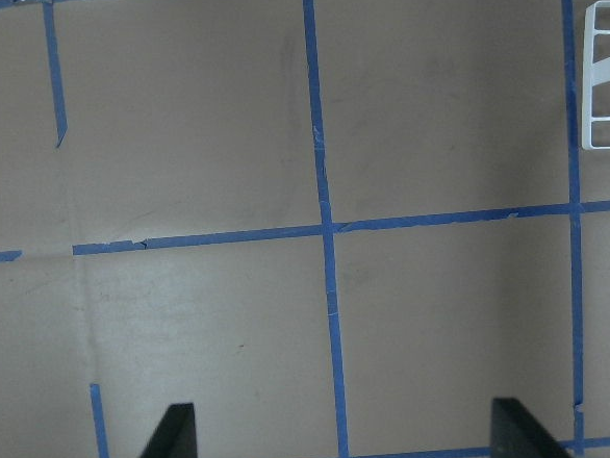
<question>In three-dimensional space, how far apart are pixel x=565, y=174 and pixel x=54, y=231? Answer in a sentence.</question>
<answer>They're about 0.499m apart.</answer>
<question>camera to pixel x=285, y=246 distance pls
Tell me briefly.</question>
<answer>0.474m from the camera.</answer>
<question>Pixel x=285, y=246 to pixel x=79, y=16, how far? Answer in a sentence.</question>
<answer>I'd say 0.292m.</answer>
